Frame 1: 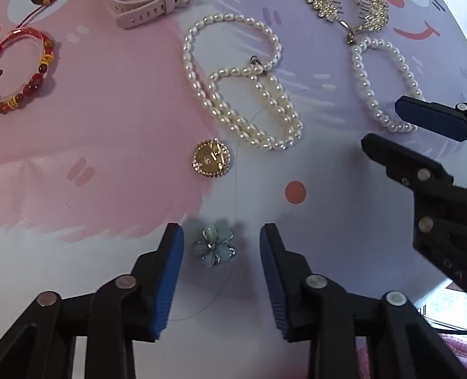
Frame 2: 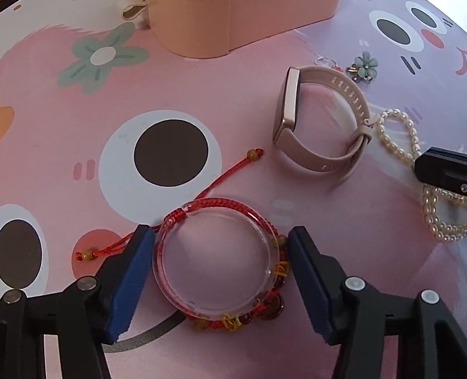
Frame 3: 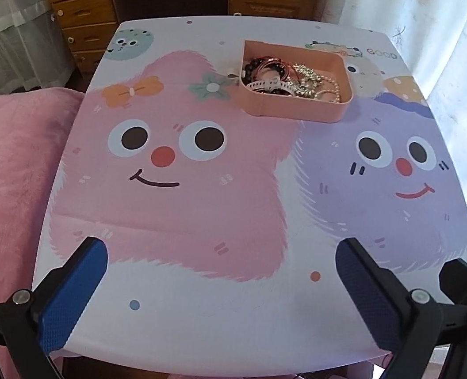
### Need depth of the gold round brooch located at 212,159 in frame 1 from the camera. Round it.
14 centimeters.

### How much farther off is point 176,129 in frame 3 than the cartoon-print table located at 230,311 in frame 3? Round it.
Point 176,129 in frame 3 is 10 centimeters farther back.

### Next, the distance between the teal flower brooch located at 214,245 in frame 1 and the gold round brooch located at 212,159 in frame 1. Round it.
~5 centimeters

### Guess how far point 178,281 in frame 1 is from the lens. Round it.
That's 14 centimeters.

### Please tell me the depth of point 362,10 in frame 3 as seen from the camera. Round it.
55 centimeters or so.

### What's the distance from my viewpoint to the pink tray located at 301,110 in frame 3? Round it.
It's roughly 39 centimeters from the lens.

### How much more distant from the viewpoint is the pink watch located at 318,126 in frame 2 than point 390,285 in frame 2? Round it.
About 3 centimeters.

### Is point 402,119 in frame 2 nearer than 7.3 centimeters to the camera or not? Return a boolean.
false

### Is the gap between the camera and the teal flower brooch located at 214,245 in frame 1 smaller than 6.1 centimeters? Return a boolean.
false

